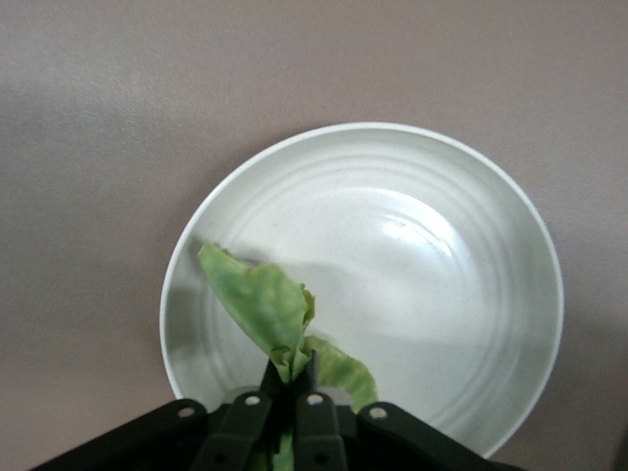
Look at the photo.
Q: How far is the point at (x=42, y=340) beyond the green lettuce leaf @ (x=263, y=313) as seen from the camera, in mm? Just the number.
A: 53
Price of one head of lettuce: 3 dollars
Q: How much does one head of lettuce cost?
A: 3 dollars
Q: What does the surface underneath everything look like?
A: It is a plain, smooth, greyish-brown surface.
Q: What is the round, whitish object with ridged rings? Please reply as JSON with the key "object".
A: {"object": "plate"}
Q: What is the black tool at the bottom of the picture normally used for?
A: It is a gripper, used for grasping and moving objects.
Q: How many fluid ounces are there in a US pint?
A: There are 16 US fluid ounces in a US pint.
